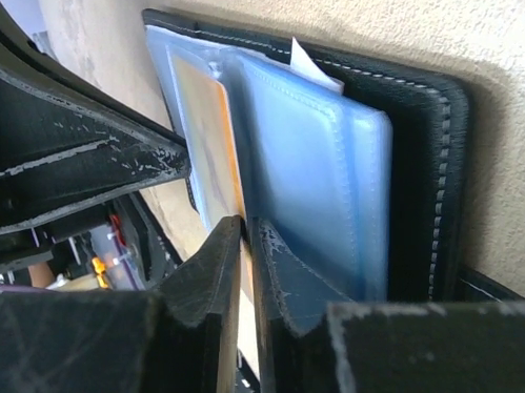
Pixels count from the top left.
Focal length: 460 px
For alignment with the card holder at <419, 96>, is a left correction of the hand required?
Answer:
no
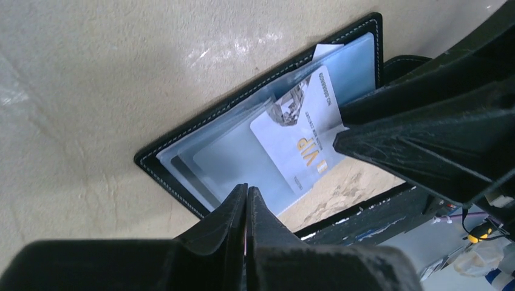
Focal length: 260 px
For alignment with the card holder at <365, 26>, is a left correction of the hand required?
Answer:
no
